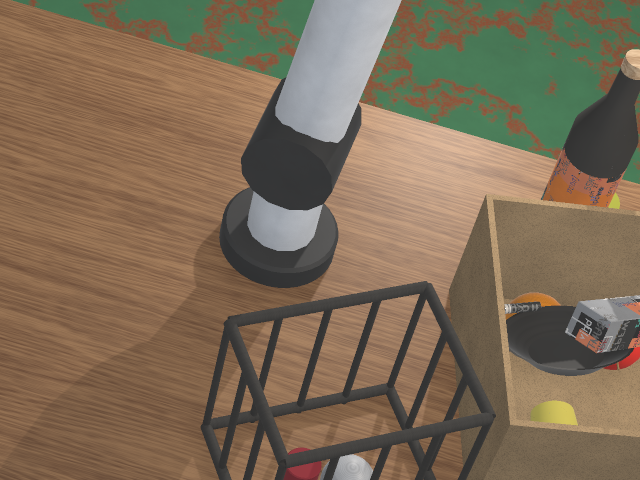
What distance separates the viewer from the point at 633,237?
1824 millimetres

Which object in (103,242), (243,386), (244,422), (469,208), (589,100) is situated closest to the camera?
(243,386)

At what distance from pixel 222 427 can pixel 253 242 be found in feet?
0.78

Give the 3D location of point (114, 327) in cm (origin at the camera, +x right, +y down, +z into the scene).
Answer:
(-22.4, 9.5, 178.2)

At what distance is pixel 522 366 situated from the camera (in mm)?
1846

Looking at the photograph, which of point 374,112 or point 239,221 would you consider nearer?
point 239,221

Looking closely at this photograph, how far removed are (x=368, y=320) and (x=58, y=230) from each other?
408mm

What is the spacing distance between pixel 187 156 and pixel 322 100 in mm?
344

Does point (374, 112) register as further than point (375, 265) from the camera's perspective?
Yes

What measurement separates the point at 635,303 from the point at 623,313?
0.05m

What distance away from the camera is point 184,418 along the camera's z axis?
5.653ft

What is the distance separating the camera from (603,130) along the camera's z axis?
1.81 m

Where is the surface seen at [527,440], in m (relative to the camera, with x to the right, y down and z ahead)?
(0.203, 0.196, 1.603)

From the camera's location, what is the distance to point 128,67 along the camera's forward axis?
2.04m

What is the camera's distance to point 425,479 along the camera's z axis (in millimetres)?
1717

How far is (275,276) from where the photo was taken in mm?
1839

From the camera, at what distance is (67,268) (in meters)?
1.82
